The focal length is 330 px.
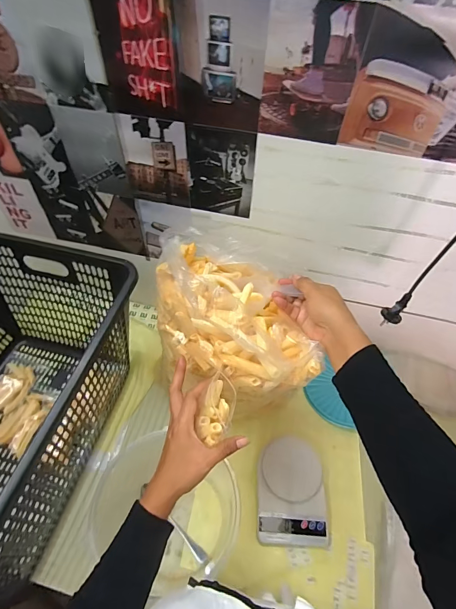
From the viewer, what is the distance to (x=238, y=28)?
0.410m

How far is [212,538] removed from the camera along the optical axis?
0.606m

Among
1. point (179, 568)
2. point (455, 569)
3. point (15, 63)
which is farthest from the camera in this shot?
point (179, 568)

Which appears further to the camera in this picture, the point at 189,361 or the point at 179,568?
the point at 179,568

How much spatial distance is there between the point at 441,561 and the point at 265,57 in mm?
593

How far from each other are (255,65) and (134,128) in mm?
225

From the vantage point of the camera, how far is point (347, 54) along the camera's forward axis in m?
0.400

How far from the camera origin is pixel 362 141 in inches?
18.60

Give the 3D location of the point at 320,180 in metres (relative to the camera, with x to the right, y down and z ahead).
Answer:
(0.152, -0.204, 0.540)

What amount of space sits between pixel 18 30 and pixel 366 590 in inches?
40.84

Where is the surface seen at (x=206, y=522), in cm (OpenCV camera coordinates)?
(-4.0, 41.0, 62.0)

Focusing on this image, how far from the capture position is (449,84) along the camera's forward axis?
0.395m

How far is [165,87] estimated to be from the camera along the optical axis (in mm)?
485

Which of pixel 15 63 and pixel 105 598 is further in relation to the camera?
pixel 15 63

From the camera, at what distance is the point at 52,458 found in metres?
0.480

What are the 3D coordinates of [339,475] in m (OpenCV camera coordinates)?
(0.226, 0.349, 0.671)

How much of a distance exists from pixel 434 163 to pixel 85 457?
2.614ft

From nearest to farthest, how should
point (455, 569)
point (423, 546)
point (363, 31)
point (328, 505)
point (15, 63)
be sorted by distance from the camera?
point (455, 569) → point (423, 546) → point (363, 31) → point (15, 63) → point (328, 505)

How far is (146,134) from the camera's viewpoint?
0.550 m

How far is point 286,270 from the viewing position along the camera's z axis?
678mm

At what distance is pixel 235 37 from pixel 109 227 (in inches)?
18.03

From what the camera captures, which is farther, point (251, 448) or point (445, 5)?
point (251, 448)

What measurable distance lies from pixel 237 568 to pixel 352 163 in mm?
705
